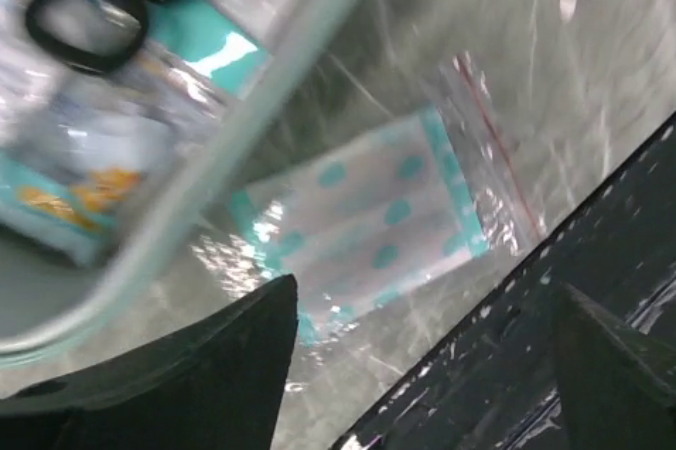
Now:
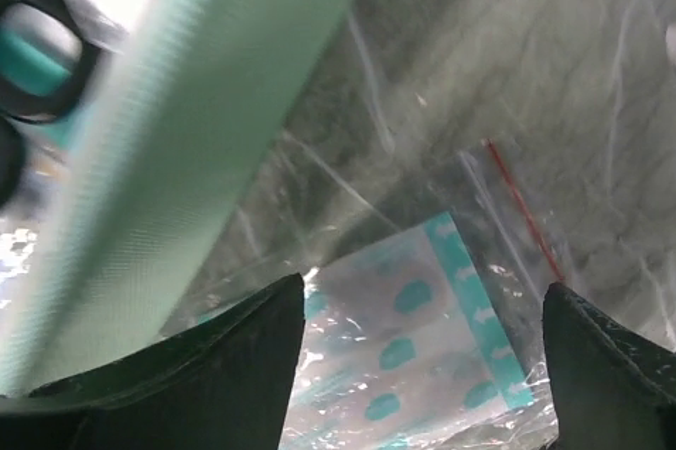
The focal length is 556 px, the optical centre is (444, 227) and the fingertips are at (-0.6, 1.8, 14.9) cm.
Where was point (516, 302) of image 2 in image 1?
[477, 172]
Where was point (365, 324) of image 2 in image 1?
[375, 189]
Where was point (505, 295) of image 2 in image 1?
[471, 166]
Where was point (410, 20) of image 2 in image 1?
out of view
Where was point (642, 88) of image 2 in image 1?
[547, 32]
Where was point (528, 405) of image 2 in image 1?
[484, 252]
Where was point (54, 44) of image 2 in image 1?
out of view
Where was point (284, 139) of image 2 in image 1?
[320, 53]
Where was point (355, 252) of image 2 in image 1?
[368, 133]
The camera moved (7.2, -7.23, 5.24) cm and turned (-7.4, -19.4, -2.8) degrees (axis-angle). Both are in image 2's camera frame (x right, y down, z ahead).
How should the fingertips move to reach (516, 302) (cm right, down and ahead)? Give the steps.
In image 1: (477, 172)
Lens distortion: small
Corrected for the turn = (477, 172) rotated by (7.4, 19.4, 2.8) degrees = (686, 96)
Shift in y = 96 − 302 = -206 px
Pixels from centre = 96 − 227 = -131 px
Depth = (focal length × move down − pixels from centre × move ahead) ÷ shift = (556 × (-7.23) − (-131) × 5.24) ÷ (-206) = (-4019.88 − (-686.44)) ÷ (-206) = -3333.44 ÷ (-206) = 16.2 cm
Right of the camera = (x − centre x) × depth ÷ focal length = (516 − 444) × 16.2 ÷ 556 = 2.1 cm
Down from the camera = (y − centre y) × depth ÷ focal length = (302 − 227) × 16.2 ÷ 556 = 2.2 cm
Offset = (right, down, depth) − fingertips = (2.1, 2.2, 16.2) − (-0.6, 1.8, 14.9) = (2.7, 0.4, 1.3) cm
Between the fingers? maybe
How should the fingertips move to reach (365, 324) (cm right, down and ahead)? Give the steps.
In image 1: (375, 189)
Lens distortion: small
Corrected for the turn = (375, 189) rotated by (7.4, 19.4, 2.8) degrees = (570, 115)
Shift in y = 115 − 324 = -209 px
Pixels from centre = 115 − 227 = -112 px
Depth = (focal length × move down − pixels from centre × move ahead) ÷ shift = (556 × (-7.23) − (-112) × 5.24) ÷ (-209) = (-4019.88 − (-586.88)) ÷ (-209) = -3433 ÷ (-209) = 16.4 cm
Right of the camera = (x − centre x) × depth ÷ focal length = (365 − 444) × 16.4 ÷ 556 = -2.3 cm
Down from the camera = (y − centre y) × depth ÷ focal length = (324 − 227) × 16.4 ÷ 556 = 2.9 cm
Offset = (right, down, depth) − fingertips = (-2.3, 2.9, 16.4) − (-0.6, 1.8, 14.9) = (-1.7, 1.1, 1.5) cm
Between the fingers? no
